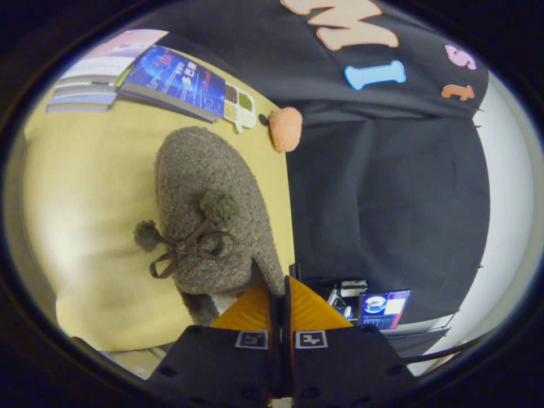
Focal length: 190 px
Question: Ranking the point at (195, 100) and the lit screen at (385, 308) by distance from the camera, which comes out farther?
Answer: lit screen at (385, 308)

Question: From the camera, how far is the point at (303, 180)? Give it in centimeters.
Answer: 112.3

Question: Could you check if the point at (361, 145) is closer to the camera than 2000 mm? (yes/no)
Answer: Yes.

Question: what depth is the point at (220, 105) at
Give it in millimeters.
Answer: 369

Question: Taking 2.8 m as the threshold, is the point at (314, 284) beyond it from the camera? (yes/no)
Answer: No.

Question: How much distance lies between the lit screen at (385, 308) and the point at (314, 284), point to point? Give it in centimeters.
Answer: 54.5

